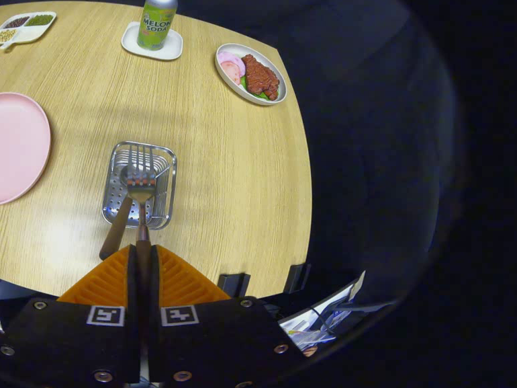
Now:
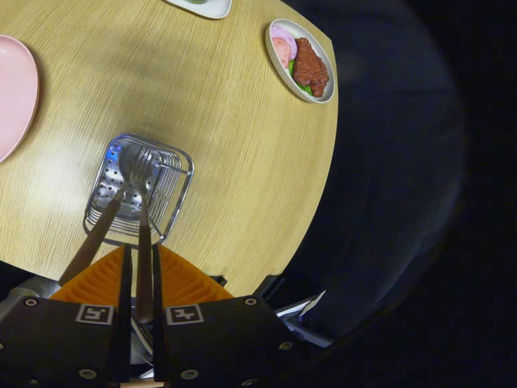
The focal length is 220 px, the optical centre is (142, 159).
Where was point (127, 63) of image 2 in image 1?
[113, 107]
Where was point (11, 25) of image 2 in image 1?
[15, 85]
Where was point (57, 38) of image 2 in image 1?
[55, 94]
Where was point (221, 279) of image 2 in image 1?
[244, 275]
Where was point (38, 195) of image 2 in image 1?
[59, 219]
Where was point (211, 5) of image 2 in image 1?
[167, 48]
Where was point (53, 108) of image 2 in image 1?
[62, 149]
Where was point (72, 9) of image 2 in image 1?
[61, 70]
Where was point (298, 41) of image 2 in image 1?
[244, 59]
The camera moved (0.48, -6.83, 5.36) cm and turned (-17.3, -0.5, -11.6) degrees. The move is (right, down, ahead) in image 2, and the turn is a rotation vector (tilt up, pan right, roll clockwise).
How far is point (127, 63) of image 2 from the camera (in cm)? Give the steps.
Match in image 1: (113, 107)
Lens distortion: too large to triangulate
Estimated depth ≈ 26.3 cm
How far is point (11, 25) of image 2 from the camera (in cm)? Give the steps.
Match in image 1: (15, 85)
Lens distortion: too large to triangulate
Estimated depth ≈ 22.9 cm
